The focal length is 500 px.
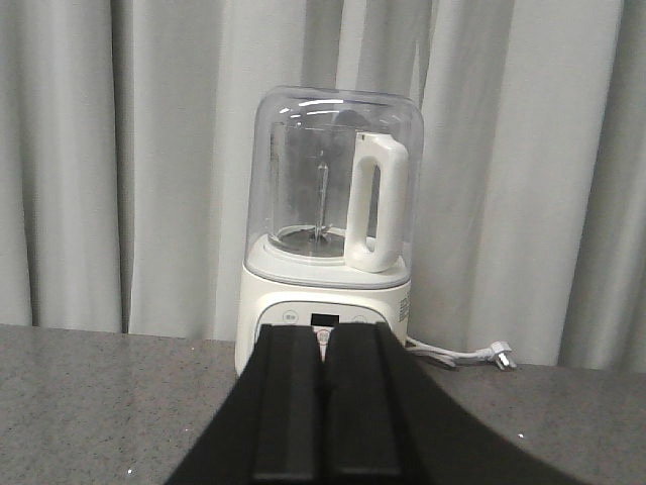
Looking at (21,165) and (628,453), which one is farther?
(21,165)

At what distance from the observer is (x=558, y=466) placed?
52.6cm

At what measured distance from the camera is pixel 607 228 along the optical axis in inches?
28.03

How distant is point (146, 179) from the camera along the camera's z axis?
0.68 metres

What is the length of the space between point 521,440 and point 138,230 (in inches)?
21.50

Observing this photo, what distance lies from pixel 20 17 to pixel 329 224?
0.49m

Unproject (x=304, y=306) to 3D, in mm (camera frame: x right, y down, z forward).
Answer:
(-21, 84, 523)

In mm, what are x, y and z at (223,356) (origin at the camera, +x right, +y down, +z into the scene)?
(-140, 180, 697)

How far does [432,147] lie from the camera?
0.67m

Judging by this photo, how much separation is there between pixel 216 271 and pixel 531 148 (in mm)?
472

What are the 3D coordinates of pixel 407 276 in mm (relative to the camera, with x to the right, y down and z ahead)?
(93, 57, 566)

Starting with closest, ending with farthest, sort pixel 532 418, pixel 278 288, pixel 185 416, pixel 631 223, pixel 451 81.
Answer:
pixel 278 288 → pixel 185 416 → pixel 532 418 → pixel 451 81 → pixel 631 223

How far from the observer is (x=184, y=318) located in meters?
0.74

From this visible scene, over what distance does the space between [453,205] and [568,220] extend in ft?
0.51

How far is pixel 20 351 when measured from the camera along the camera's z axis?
675 mm

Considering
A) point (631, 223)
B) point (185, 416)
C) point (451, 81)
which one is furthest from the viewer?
point (631, 223)

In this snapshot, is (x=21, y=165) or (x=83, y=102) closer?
(x=83, y=102)

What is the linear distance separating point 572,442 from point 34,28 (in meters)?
0.84

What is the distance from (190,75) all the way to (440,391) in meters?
0.66

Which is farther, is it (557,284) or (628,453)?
(557,284)

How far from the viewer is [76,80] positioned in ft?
2.13

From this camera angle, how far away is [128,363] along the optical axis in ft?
2.18

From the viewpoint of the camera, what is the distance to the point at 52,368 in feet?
2.10
